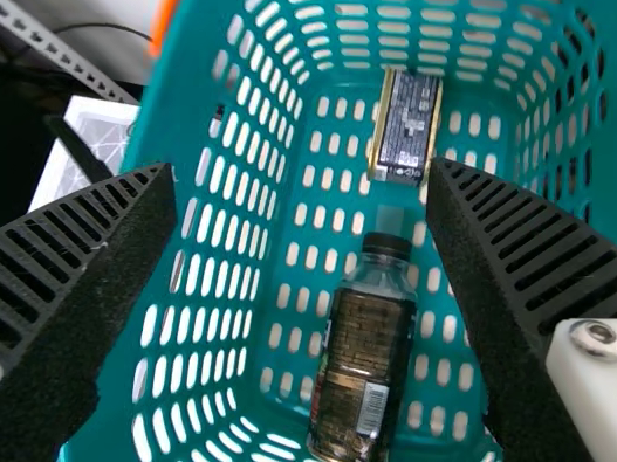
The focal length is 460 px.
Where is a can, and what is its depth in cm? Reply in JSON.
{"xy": [406, 125], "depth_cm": 38.5}
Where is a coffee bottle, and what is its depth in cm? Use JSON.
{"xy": [365, 351], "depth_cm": 32.7}
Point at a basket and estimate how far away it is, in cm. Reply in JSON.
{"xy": [218, 367], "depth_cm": 35.2}
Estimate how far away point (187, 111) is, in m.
0.276
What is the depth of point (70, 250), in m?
0.092
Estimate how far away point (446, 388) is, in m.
0.377
